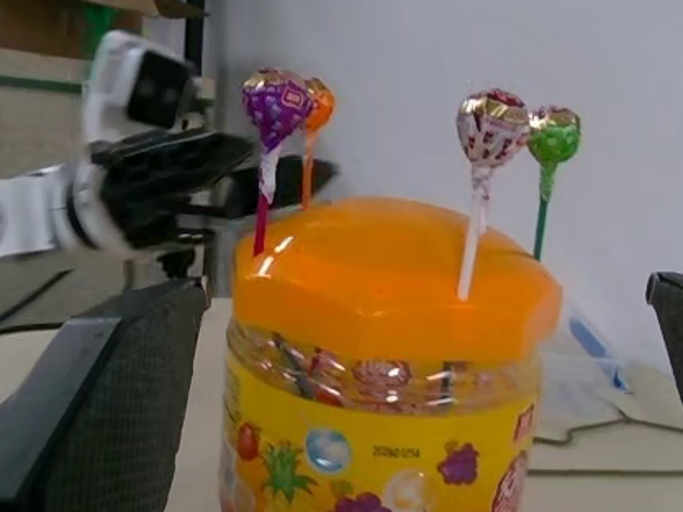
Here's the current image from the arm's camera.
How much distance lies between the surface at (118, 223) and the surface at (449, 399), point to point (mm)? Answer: About 226 mm.
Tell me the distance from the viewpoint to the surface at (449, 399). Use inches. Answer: About 8.4 in.
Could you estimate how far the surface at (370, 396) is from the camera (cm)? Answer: About 21.2 cm.
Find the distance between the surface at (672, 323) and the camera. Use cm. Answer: About 9.2 cm.
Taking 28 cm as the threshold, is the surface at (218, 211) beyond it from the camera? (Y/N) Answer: Y.
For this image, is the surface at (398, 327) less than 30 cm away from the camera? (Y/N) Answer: Y.
